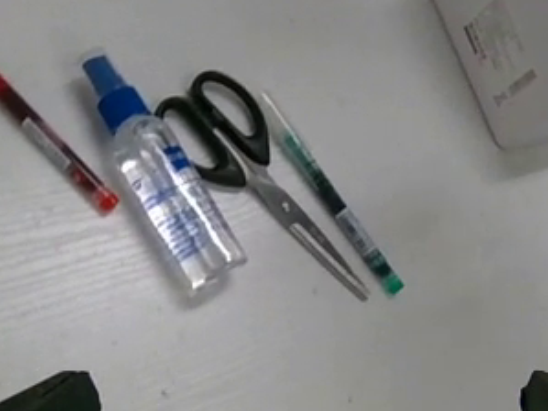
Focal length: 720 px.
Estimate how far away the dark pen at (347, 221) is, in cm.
41.8
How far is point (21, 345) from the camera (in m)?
0.325
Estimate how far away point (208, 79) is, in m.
0.400
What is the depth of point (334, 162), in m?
0.436
